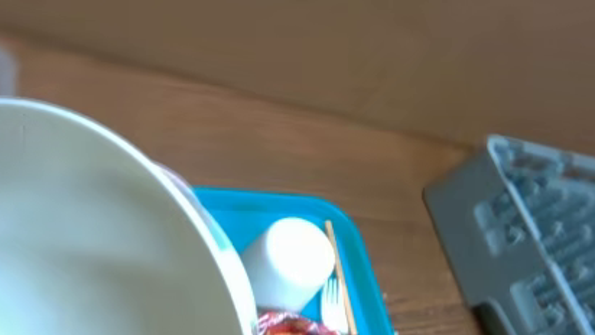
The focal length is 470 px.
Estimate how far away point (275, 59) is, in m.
0.52
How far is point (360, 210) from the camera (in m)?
0.53
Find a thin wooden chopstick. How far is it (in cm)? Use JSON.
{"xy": [353, 328], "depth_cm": 42.9}
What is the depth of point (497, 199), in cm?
51.0
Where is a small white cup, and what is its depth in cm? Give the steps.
Position in the image: (289, 260)
Edge pixels: (258, 236), (314, 292)
Size in the image = √((314 − 258)² + (292 − 236)²) = 79 px
Actual size ≈ 6.0 cm
Distance = focal length × actual size / size in the image = 470 × 6.0 / 79 = 35.7 cm
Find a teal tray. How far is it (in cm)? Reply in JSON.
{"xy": [244, 211], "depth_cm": 45.9}
